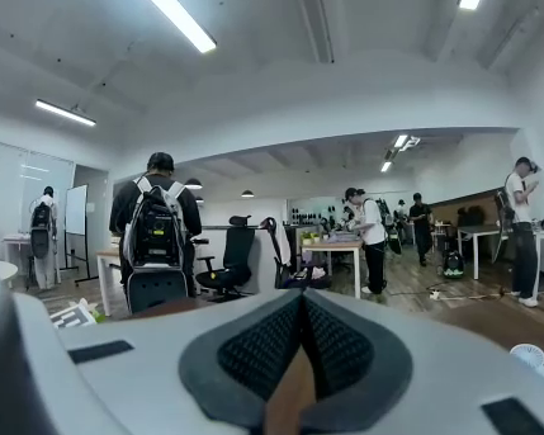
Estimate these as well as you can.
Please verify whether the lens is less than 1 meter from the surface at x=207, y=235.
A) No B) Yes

A) No

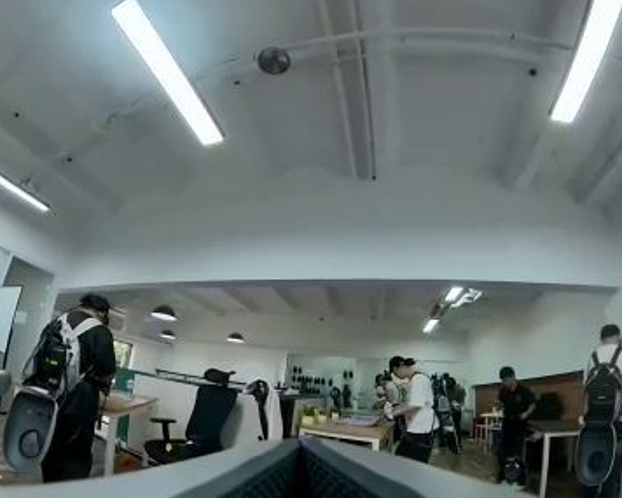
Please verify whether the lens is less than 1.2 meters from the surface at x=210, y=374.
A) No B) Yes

A) No

